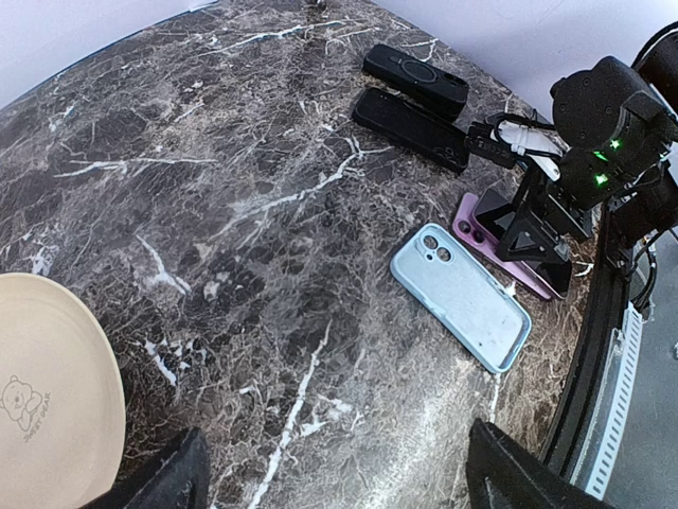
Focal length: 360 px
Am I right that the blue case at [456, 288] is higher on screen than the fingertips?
Yes.
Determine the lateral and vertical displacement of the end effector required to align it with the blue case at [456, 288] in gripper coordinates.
Right by 4.5 in, then down by 2.9 in.
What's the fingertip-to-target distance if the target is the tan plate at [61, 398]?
9.1 in.
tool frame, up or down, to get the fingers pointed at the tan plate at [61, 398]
Down.
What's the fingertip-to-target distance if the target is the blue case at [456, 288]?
10.4 in.
